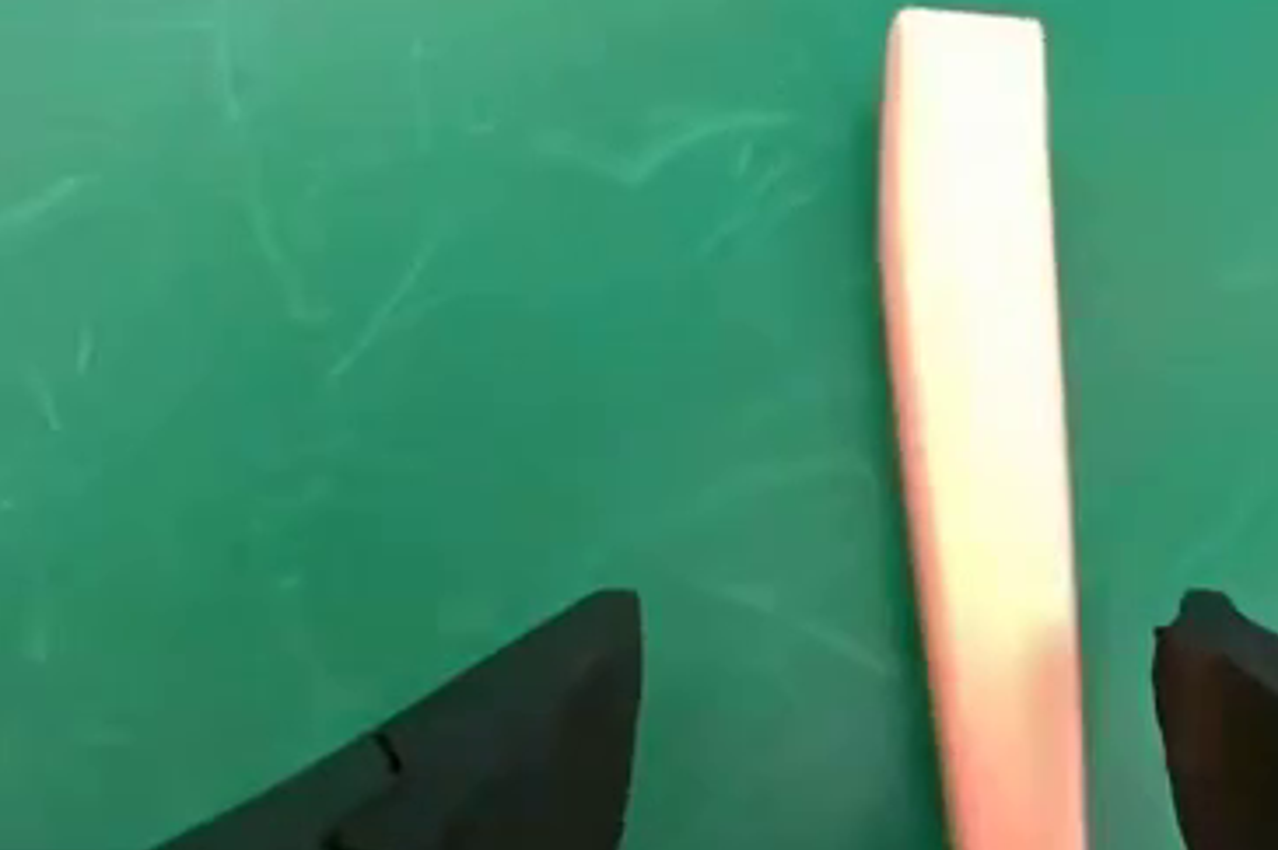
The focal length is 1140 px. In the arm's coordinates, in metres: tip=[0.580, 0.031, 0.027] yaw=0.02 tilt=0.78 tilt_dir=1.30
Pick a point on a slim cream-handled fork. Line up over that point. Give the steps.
Slim cream-handled fork: pixel (985, 480)
Spot straight below the gripper: (835, 677)
Error right in the picture ≈ 0.011 m
Error up in the picture ≈ 0.019 m
Picture right, in the arm's axes = (cos(yaw), sin(yaw)) = (cos(0.02), sin(0.02)) = (1.000, 0.020)
Picture up, in the arm's axes = (-sin(yaw), cos(yaw)) = (-0.020, 1.000)
Move = error right * picture right + error up * picture up = 0.011 * (1.000, 0.020) + 0.019 * (-0.020, 1.000) = (0.011, 0.019) m
New position = tip + move = (0.580, 0.031) + (0.011, 0.019) = (0.591, 0.050) m
Distance to move = sqrt(0.011^2 + 0.019^2) = 0.022 m
Already lined up (within 0.02 m)? 0.022 >= 0.02, so no
